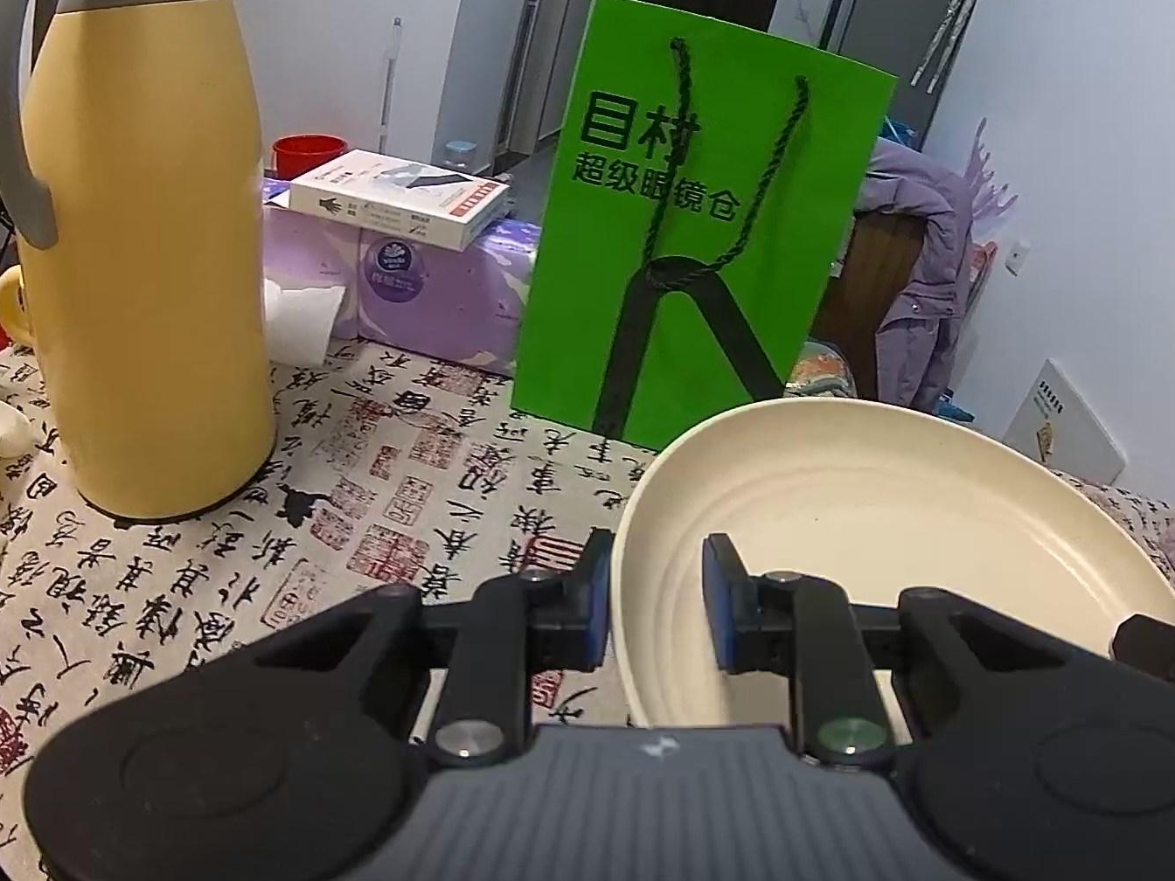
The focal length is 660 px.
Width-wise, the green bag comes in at one hundred seventy-one millimetres.
